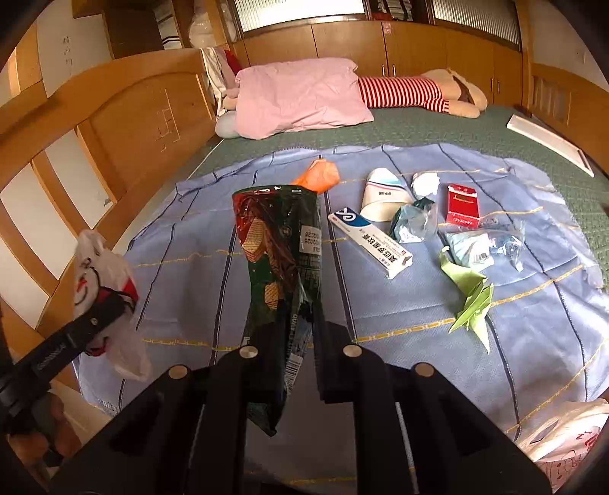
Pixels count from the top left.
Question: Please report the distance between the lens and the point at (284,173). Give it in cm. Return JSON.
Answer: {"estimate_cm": 52.0}

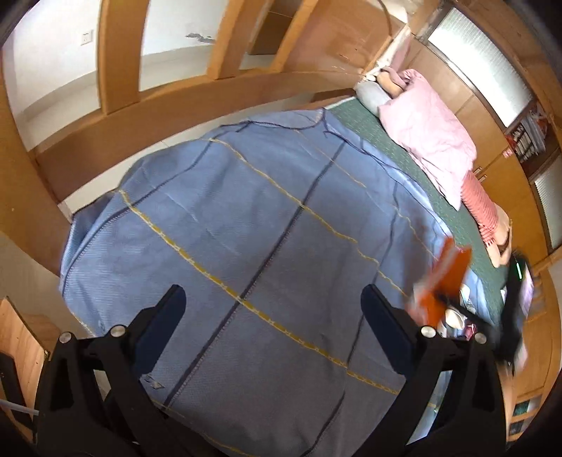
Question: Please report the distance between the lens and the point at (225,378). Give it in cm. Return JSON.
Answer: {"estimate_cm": 16.2}

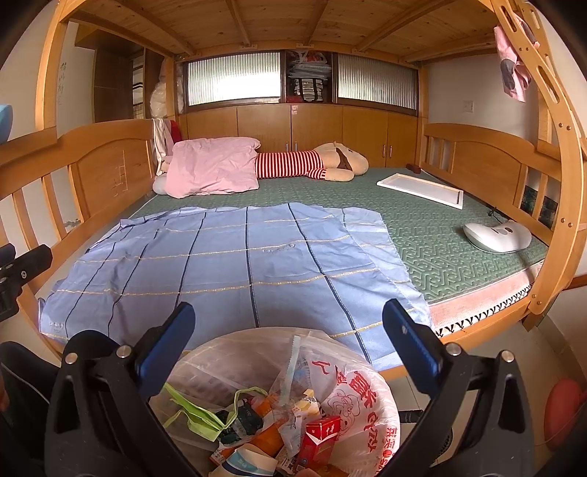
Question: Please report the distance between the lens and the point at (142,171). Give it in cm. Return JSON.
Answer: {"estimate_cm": 102.5}

